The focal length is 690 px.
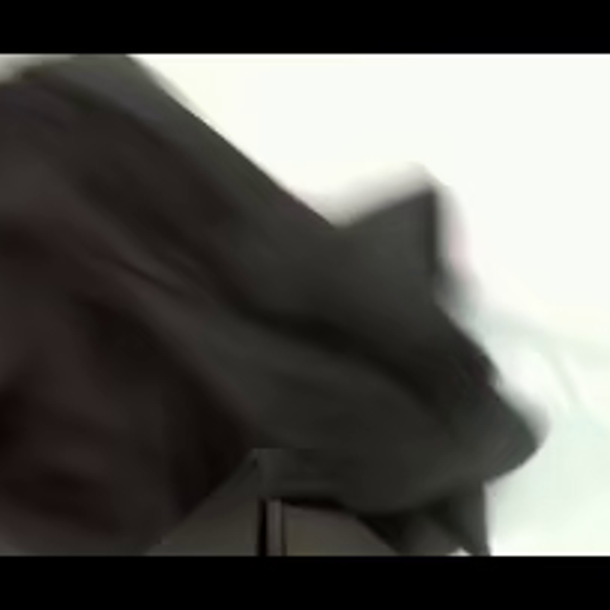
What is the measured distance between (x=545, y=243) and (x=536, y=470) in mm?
74

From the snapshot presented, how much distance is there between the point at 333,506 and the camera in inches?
6.12

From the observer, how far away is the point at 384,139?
0.22 meters

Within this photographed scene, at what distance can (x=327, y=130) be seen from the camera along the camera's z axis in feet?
0.77

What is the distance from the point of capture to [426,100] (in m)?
0.21

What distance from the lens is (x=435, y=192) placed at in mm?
219

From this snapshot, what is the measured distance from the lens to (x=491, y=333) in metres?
0.22

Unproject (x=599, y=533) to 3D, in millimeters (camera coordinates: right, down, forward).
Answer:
(91, 71, 216)

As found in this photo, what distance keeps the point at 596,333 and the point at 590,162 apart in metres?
0.05

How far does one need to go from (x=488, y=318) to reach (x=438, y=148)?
55 mm

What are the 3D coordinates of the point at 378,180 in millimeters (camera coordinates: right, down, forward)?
(24, -41, 231)

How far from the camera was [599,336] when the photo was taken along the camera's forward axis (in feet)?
0.66

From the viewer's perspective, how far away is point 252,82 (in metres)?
0.25

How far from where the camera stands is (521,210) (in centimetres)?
20.3

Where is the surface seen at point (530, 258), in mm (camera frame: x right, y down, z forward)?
(66, -13, 206)

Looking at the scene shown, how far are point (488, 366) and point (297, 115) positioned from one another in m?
0.11

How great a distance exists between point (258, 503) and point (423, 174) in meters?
0.12
